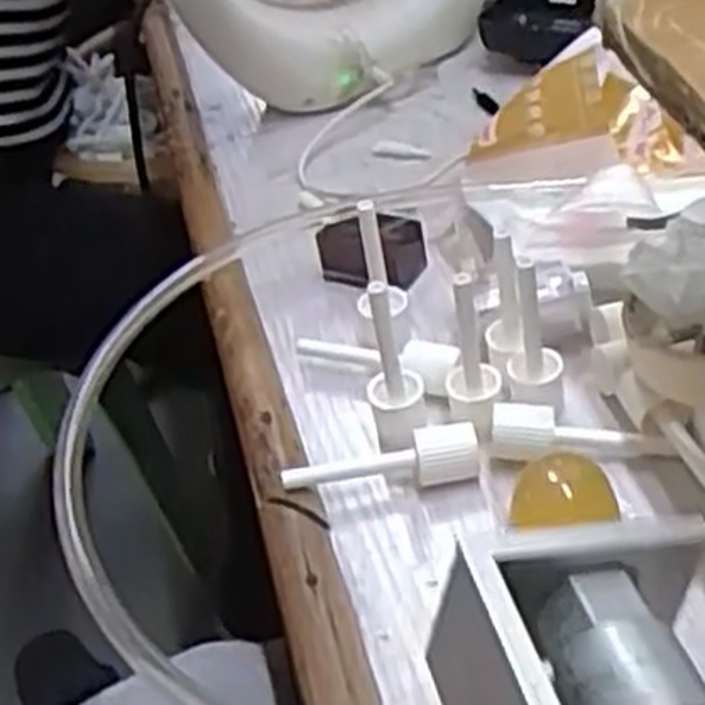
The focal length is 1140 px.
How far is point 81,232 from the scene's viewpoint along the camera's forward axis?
0.93m

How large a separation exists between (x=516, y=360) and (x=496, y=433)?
28 mm

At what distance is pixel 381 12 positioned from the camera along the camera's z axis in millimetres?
595

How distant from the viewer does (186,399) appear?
1.40m

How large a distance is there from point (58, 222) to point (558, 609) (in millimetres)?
767

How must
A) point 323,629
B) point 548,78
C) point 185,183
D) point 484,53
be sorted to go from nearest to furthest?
point 323,629 < point 548,78 < point 185,183 < point 484,53

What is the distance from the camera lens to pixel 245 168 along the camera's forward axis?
575 millimetres

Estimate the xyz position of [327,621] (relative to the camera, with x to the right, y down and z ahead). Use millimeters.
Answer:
(-7, 77, 343)

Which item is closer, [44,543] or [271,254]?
[271,254]

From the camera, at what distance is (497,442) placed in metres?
0.39

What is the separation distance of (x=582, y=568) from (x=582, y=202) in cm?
20.3

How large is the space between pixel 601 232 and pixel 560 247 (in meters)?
0.02

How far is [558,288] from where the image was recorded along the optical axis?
417 millimetres

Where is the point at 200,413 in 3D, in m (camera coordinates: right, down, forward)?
(-0.179, 0.070, 1.381)

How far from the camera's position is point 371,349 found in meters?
0.43

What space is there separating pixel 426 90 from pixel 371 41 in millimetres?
39

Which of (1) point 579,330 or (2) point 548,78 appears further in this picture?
(2) point 548,78

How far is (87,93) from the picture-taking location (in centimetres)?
101.8

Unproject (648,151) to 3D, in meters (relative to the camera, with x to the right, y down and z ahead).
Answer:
(0.126, -0.085, 0.476)

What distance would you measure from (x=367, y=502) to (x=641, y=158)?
0.20 metres

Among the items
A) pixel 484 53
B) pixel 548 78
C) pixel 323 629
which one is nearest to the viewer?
pixel 323 629

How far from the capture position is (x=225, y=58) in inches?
22.61

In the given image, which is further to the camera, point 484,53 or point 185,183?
point 484,53
